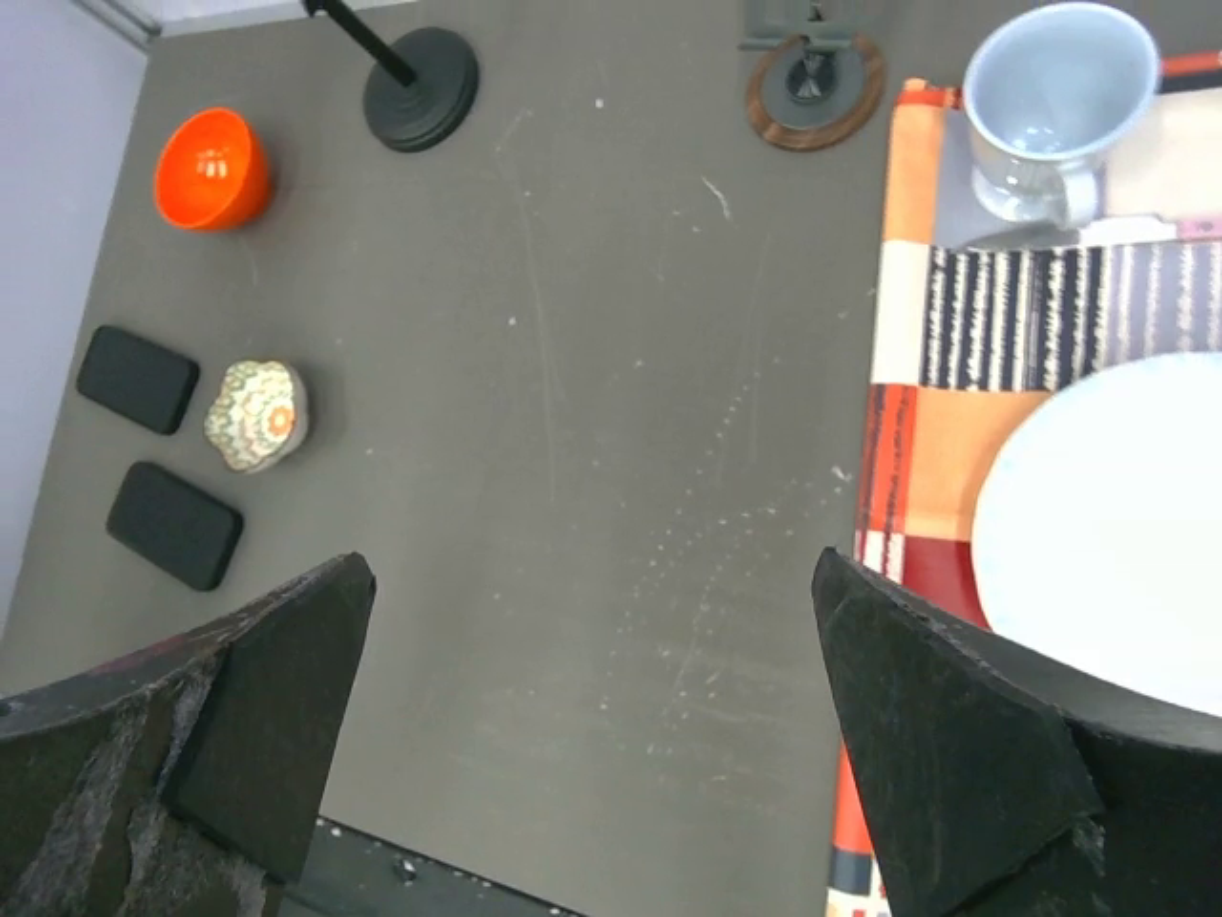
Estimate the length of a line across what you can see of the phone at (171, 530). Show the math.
True size ≈ 7.9 cm
Opposite edges: (153, 563), (195, 488)
Size in the image = sqrt((195 - 153)^2 + (563 - 488)^2) = 86 px
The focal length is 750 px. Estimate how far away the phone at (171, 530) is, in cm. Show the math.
Distance from the camera = focal length * true size / size in the image = 750 * 7.9 / 86 = 68.9 cm
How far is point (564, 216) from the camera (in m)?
0.58
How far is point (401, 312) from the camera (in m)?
0.62
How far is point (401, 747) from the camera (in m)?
0.56
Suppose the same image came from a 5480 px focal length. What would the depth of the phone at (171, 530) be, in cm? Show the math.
Distance from the camera = focal length * true size / size in the image = 5480 * 7.9 / 86 = 503.4 cm
